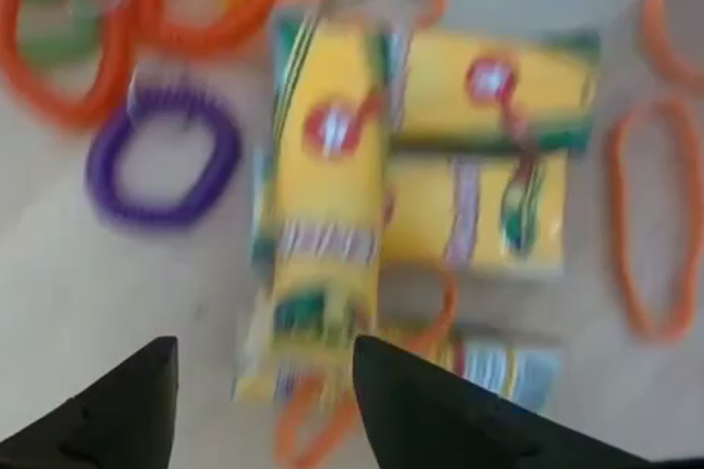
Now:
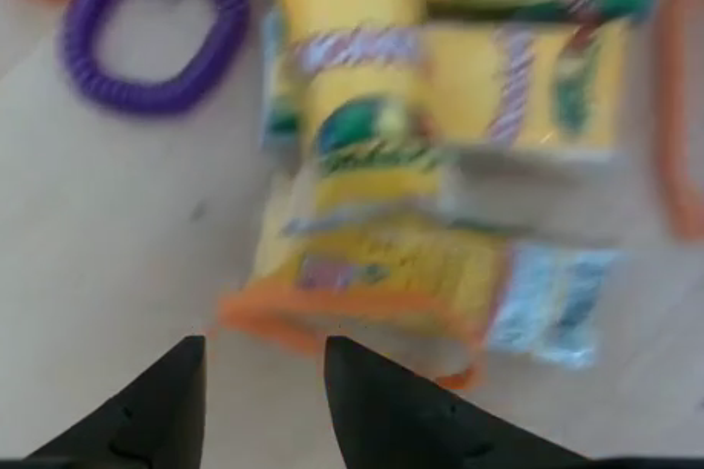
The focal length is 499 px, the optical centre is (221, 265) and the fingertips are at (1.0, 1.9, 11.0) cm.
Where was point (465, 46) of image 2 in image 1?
[425, 181]
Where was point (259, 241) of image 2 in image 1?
[244, 344]
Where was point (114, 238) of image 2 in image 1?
[126, 332]
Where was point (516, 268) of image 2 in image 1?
[468, 366]
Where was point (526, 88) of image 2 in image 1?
[479, 214]
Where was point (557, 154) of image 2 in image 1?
[512, 268]
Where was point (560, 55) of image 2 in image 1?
[509, 185]
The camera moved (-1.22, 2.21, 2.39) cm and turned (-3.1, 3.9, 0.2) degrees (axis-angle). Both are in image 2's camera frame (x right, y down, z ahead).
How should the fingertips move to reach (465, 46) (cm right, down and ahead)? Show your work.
Same point in image 1: (425, 181)
Lens distortion: small
Without the rotation = (425, 181) rotated by (3.1, -3.9, -0.2) degrees = (388, 155)
Parallax in y = 155 - 46 = 109 px
Pixels from centre = 155 - 265 = -110 px
Depth = (focal length * move down - pixels from centre * move ahead) / parallax = (499 * 2.21 - (-110) * 2.39) / 109 = (1102.79 - (-262.9)) / 109 = 1365.69 / 109 = 12.5 cm
Right of the camera = (x - centre x) * depth / focal length = (465 - 221) * 12.5 / 499 = 6.1 cm
Down from the camera = (y - centre y) * depth / focal length = (46 - 265) * 12.5 / 499 = -5.5 cm
Offset = (right, down, depth) - fingertips = (6.1, -5.5, 12.5) - (1.0, 1.9, 11.0) = (5.1, -7.4, 1.5) cm
Would closing now pinch that exact spot? no
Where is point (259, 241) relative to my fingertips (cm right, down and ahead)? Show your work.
Same point in image 1: (244, 344)
Lens distortion: small
Without the rotation = (244, 344) rotated by (3.1, -3.9, -0.2) degrees = (210, 316)
Parallax in y = 316 - 241 = 75 px
Pixels from centre = 316 - 265 = 51 px
Depth = (focal length * move down - pixels from centre * move ahead) / parallax = (499 * 2.21 - 51 * 2.39) / 75 = (1102.79 - 121.89) / 75 = 980.9 / 75 = 13.1 cm
Right of the camera = (x - centre x) * depth / focal length = (259 - 221) * 13.1 / 499 = 1.0 cm
Down from the camera = (y - centre y) * depth / focal length = (241 - 265) * 13.1 / 499 = -0.6 cm
Offset = (right, down, depth) - fingertips = (1.0, -0.6, 13.1) - (1.0, 1.9, 11.0) = (0.0, -2.5, 2.1) cm
Would closing now pinch that exact spot? no
